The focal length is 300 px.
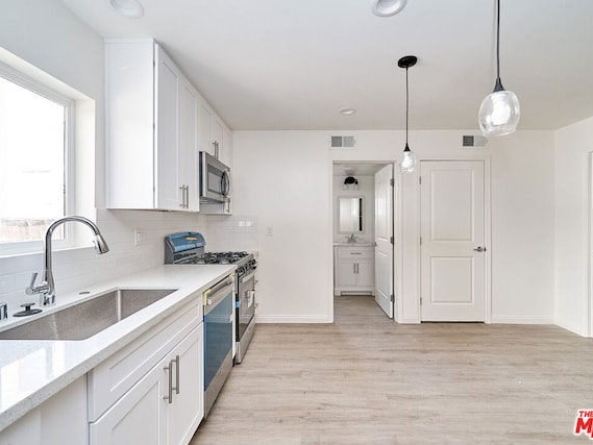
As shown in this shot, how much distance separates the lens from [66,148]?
1.74 meters

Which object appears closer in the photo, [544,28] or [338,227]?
[544,28]

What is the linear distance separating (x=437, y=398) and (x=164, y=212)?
2594 millimetres

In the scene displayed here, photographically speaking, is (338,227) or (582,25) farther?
(338,227)

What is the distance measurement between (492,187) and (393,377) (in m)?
2.70

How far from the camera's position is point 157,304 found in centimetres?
135

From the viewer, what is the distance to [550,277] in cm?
377

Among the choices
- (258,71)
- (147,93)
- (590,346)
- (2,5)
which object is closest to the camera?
(2,5)

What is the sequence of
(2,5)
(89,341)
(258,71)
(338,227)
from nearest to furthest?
(89,341), (2,5), (258,71), (338,227)

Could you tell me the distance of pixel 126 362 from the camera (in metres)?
1.05

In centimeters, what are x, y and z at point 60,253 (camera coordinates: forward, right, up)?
(153, -122, -16)

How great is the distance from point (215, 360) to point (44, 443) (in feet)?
4.38

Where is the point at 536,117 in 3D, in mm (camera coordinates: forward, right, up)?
(3283, 2578, 1134)

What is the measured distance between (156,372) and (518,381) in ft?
8.81

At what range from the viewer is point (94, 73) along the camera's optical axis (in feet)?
5.83

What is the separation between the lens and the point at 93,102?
178cm

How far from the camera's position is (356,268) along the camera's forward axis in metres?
5.32

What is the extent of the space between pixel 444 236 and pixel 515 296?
45.0 inches

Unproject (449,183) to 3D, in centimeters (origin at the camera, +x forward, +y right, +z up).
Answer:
(378, 191, 48)

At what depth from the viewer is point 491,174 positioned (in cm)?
377

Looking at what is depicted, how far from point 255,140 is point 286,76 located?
59.3 inches

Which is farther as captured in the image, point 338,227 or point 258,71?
point 338,227

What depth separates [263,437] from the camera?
1784mm
